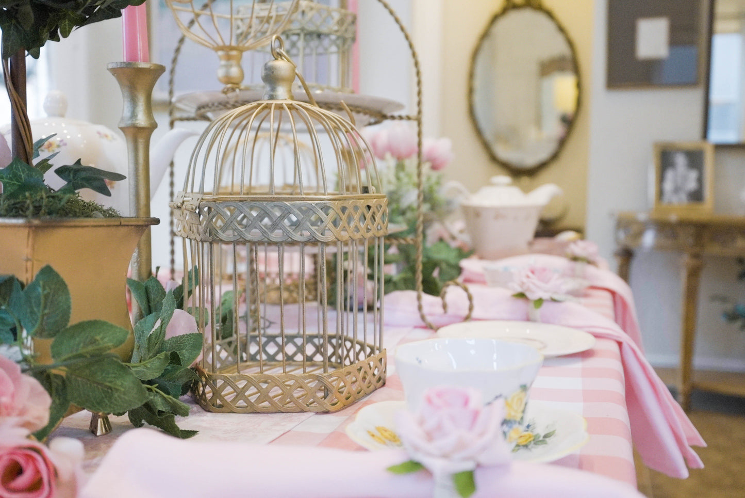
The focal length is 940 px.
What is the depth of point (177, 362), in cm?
82.6
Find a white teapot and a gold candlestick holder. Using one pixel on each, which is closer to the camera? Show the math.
White teapot: at (502, 215), depth ~ 180.0 cm
Gold candlestick holder: at (138, 147), depth ~ 90.3 cm
Comparison: 90.3 < 180.0
Closer to the camera: gold candlestick holder
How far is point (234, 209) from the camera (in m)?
0.85
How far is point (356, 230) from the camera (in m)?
0.88
